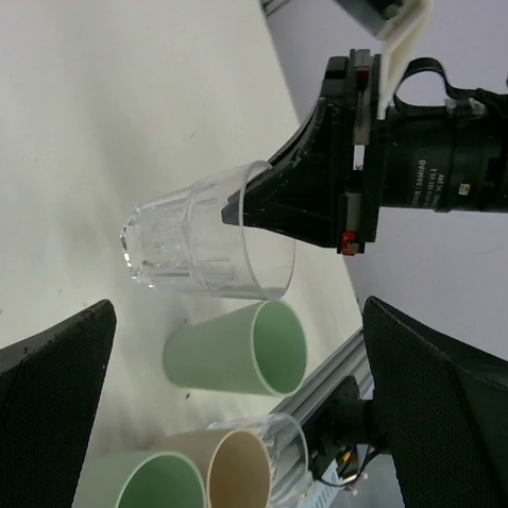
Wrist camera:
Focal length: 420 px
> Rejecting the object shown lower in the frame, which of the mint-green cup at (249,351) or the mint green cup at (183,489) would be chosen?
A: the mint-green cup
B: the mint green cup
A: the mint-green cup
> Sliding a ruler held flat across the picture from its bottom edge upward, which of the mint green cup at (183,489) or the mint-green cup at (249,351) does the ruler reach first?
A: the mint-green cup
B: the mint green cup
B: the mint green cup
